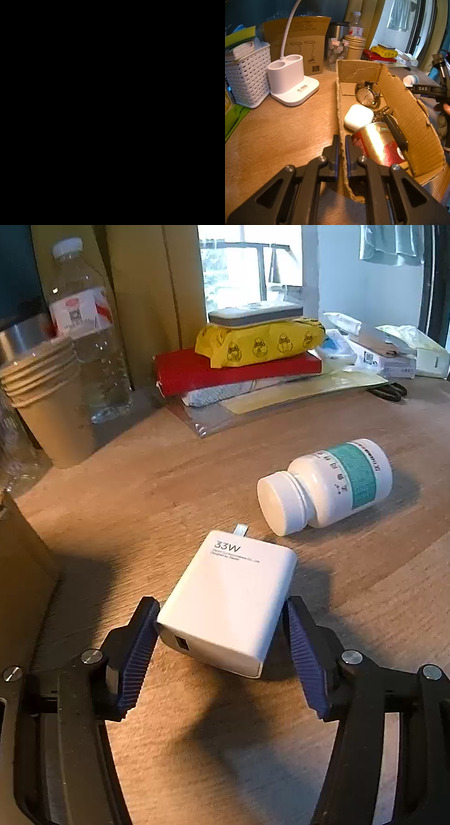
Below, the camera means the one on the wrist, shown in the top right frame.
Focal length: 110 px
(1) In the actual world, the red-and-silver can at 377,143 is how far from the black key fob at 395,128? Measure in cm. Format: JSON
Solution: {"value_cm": 6.6}
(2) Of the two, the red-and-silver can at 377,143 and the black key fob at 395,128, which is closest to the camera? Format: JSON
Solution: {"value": "red-and-silver can"}
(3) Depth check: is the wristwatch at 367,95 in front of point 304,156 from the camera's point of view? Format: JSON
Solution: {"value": false}
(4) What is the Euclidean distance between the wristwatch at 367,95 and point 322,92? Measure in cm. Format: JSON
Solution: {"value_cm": 10.2}
